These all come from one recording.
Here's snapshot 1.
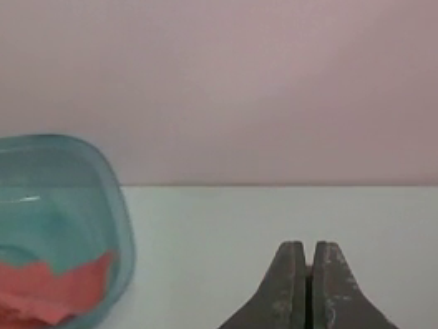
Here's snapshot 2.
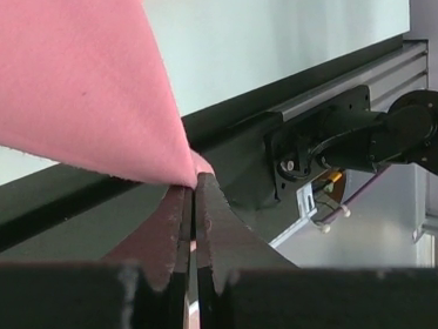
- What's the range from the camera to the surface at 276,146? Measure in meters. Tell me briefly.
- It's about 0.435 meters away.
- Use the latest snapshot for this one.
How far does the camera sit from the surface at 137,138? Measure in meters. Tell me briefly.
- About 0.148 meters from the camera.
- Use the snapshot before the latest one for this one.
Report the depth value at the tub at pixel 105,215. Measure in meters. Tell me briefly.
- Approximately 0.702 meters.
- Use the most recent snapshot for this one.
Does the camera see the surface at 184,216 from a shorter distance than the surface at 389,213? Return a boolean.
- True
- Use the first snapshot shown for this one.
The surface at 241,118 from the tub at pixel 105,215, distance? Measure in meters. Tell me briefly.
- About 0.179 meters apart.
